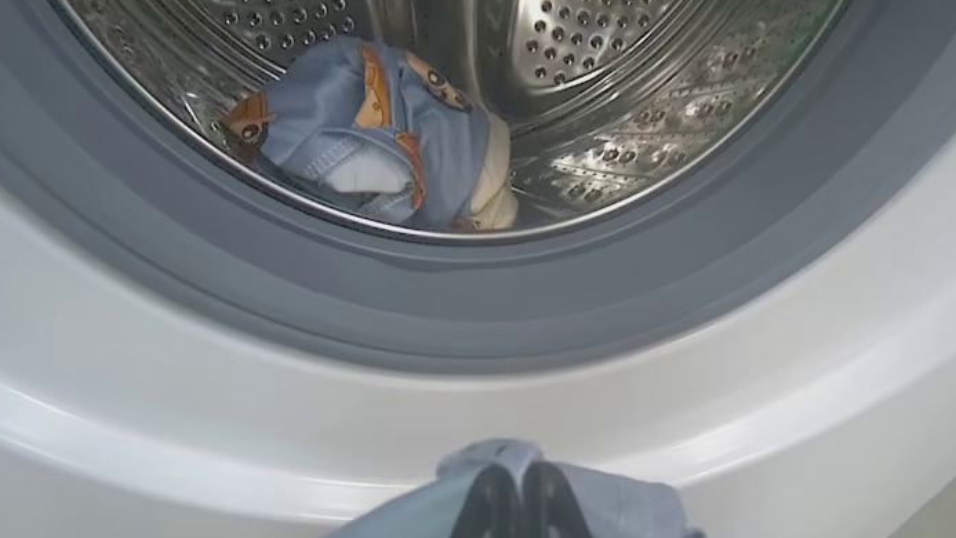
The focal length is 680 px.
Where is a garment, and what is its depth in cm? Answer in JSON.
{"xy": [357, 130], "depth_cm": 32.1}
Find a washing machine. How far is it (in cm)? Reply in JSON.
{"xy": [898, 105], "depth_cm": 22.2}
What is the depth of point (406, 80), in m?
0.344
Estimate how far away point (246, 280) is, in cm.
22.0
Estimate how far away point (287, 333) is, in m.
0.235
